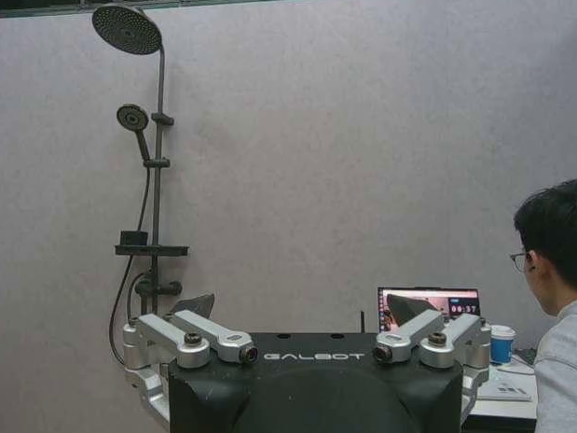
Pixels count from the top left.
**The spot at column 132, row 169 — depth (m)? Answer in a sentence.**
It's about 1.61 m away.

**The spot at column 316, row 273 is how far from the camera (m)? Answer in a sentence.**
That's 1.50 m.

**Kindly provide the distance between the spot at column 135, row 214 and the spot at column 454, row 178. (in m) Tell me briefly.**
About 1.35 m.

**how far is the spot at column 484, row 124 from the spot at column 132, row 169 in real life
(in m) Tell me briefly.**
approx 1.49 m

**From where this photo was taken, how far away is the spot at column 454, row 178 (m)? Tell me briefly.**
Roughly 1.46 m.

